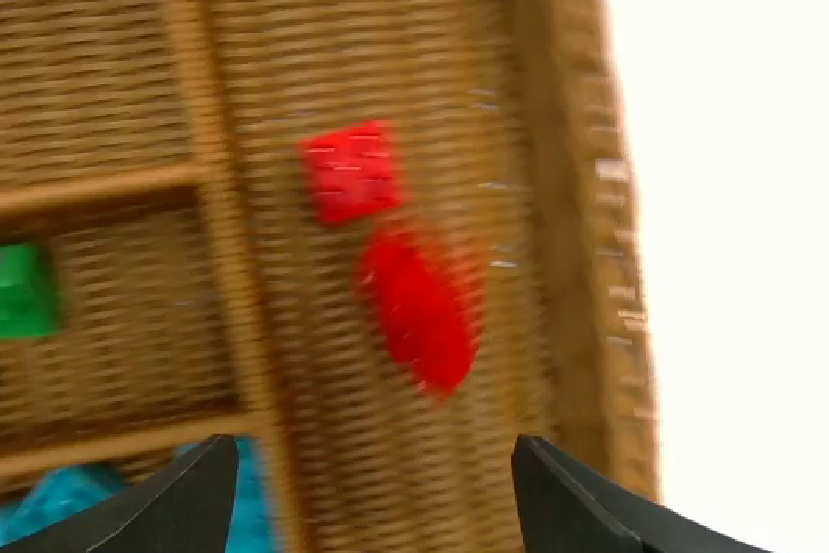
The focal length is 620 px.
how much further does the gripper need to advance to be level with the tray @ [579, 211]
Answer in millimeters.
88mm.
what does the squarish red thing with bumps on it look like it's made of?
shiny plastic, it seems
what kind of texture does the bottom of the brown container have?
woven
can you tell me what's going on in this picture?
dark gripper fingers are over a brown woven tray with compartments, holding a red block, a blurry red object, a green block and some blue things.
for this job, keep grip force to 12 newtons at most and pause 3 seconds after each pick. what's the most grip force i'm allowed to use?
you can use up to 12 newtons.
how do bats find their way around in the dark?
many bats use echolocation, making sounds and listening for the echoes.
